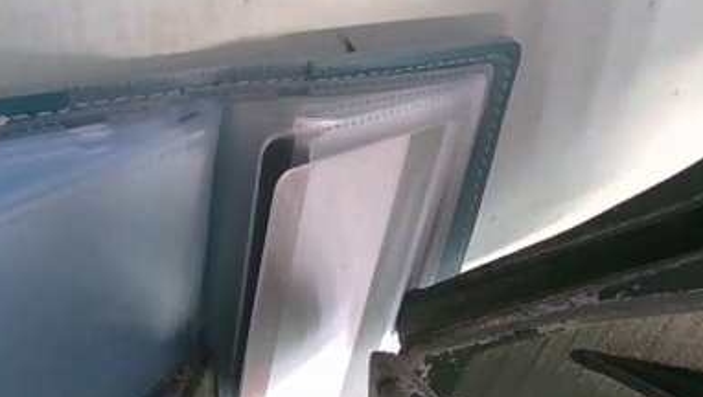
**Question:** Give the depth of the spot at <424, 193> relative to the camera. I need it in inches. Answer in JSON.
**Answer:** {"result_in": 6.8}

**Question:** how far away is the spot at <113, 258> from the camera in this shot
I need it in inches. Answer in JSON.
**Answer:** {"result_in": 4.7}

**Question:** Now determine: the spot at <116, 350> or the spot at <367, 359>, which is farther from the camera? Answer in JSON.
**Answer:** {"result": "spot at <367, 359>"}

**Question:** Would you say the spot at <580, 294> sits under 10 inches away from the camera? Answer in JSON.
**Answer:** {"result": true}

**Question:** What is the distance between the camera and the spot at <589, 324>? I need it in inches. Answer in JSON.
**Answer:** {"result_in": 5.9}

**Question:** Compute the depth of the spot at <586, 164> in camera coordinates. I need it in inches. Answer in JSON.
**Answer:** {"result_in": 9.0}

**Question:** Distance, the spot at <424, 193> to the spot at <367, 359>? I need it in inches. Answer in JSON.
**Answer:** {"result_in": 1.6}

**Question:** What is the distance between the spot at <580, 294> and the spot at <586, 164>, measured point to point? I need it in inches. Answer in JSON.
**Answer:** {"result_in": 3.3}

